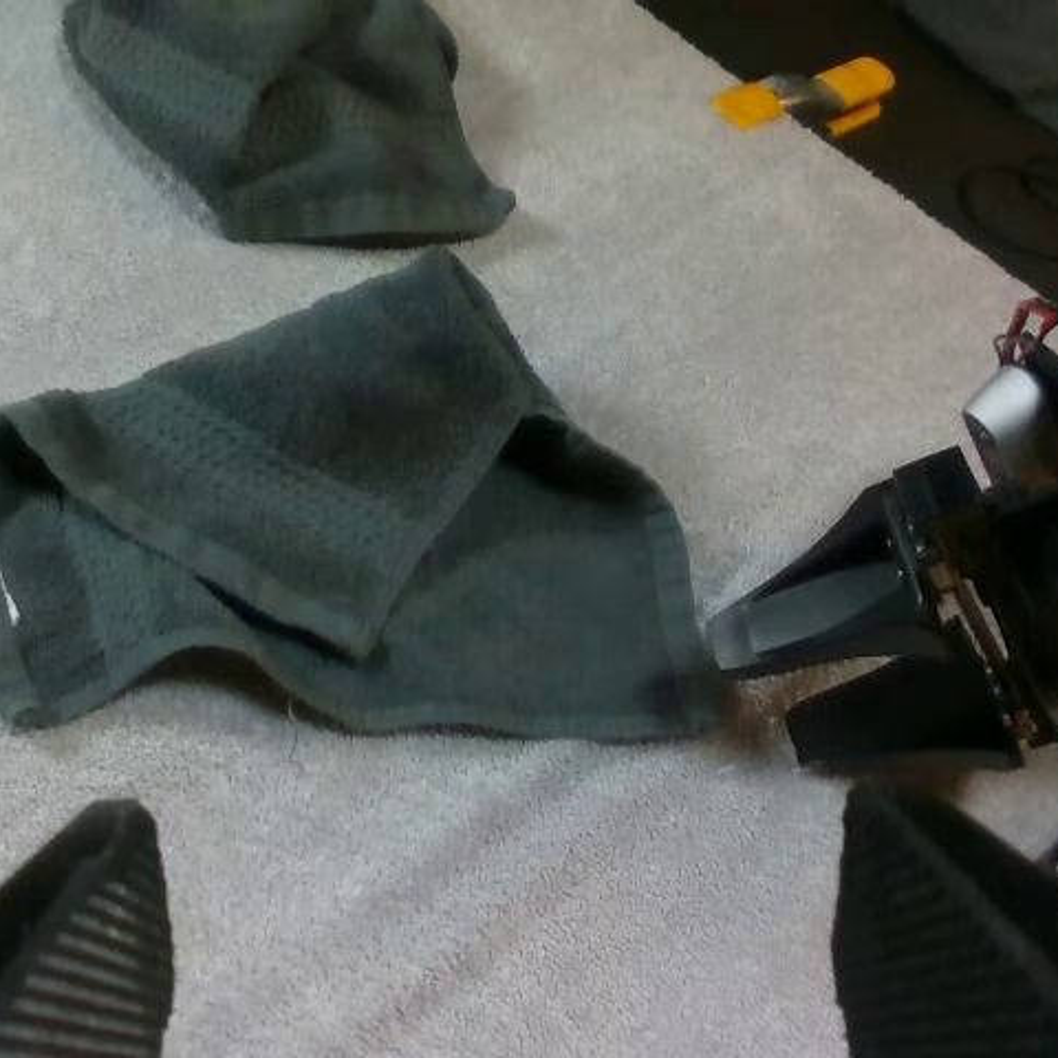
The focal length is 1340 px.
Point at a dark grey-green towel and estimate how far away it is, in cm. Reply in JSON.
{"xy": [349, 497], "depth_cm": 48.3}
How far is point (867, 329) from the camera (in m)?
0.627
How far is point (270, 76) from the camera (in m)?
0.564
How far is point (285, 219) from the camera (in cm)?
57.9
